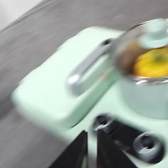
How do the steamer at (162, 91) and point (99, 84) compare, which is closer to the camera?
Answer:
the steamer at (162, 91)
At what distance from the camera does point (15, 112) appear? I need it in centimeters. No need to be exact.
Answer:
61 centimetres
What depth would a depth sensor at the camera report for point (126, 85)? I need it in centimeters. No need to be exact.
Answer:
39 centimetres
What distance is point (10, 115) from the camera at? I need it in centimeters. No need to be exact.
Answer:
61 centimetres
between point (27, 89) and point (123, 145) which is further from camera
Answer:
point (27, 89)
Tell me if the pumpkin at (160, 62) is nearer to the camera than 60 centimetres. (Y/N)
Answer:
Y
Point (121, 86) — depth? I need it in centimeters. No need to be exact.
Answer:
41 centimetres
